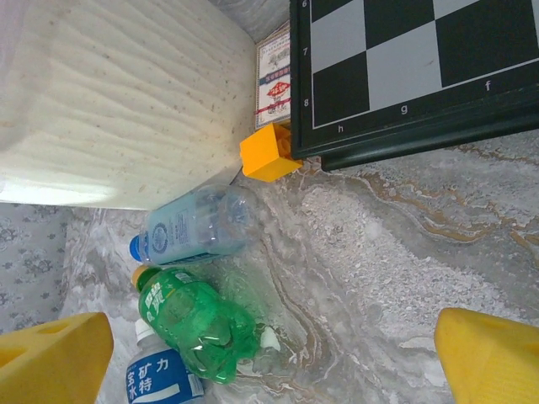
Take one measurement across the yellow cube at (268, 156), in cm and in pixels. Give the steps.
Physical size ~ 4.4 cm
Edge pixels: (256, 131), (279, 178)
Size in pixels = sqrt((279 - 256)**2 + (178 - 131)**2) = 52 px
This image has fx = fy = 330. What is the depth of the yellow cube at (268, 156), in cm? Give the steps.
Depth = focal length * physical size / size in pixels = 330 * 4.4 / 52 = 27.9 cm
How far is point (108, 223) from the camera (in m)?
0.512
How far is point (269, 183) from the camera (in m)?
0.295
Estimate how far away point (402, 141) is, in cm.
20.3
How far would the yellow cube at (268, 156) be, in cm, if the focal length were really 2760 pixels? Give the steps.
Depth = focal length * physical size / size in pixels = 2760 * 4.4 / 52 = 233.5 cm
